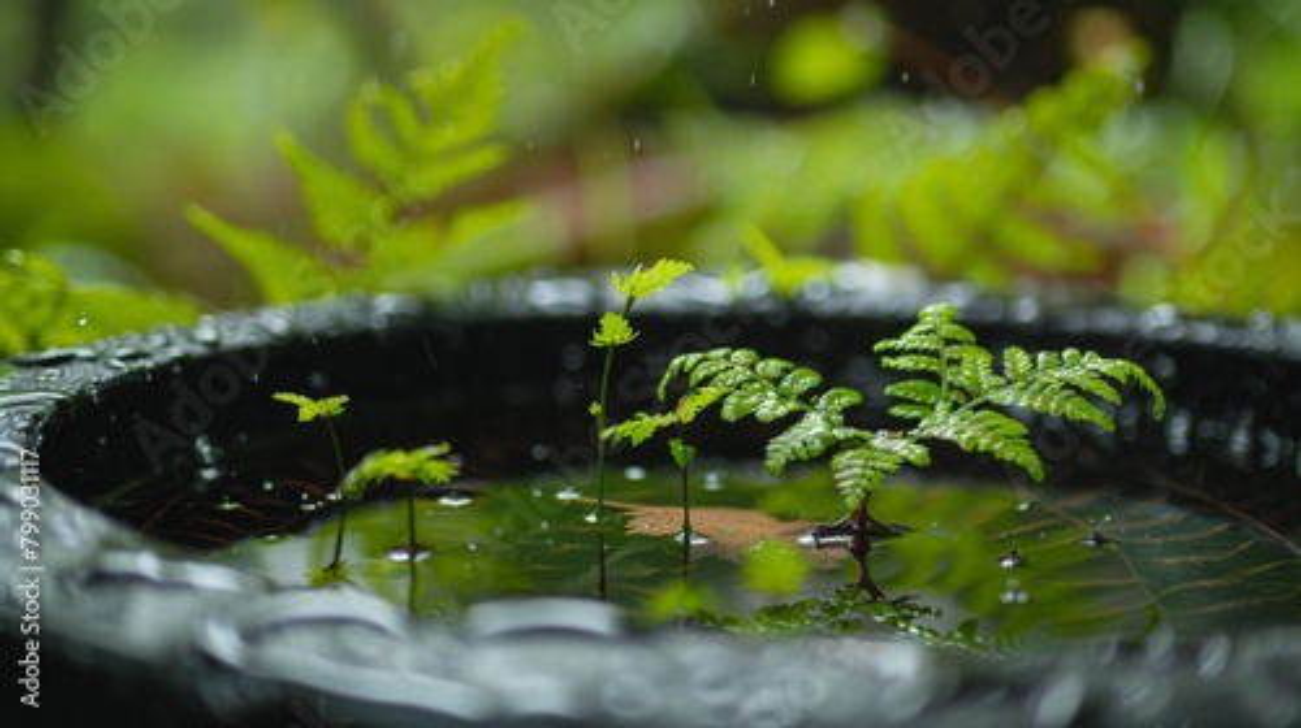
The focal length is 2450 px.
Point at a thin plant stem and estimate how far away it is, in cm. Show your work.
Pixel: (602, 464)
Endpoints: (597, 594), (628, 297)
Size in pixels = √((628 - 597)² + (594 - 297)²) = 299 px
Physical size ≈ 5.3 cm
Distance = focal length · physical size / size in pixels = 2450 · 5.3 / 299 = 43.4 cm
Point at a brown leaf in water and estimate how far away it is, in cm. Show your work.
Pixel: (724, 529)
Endpoints: (607, 505), (846, 555)
Size in pixels = √((846 - 607)² + (555 - 505)²) = 244 px
Physical size ≈ 4.6 cm
Distance = focal length · physical size / size in pixels = 2450 · 4.6 / 244 = 46.2 cm
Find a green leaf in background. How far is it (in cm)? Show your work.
Pixel: (399, 193)
Endpoints: (256, 284), (521, 29)
Size in pixels = √((521 - 256)² + (284 - 29)²) = 368 px
Physical size ≈ 10.2 cm
Distance = focal length · physical size / size in pixels = 2450 · 10.2 / 368 = 67.9 cm
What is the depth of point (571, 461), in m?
0.510
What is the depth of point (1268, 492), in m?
0.485
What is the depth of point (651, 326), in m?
0.553
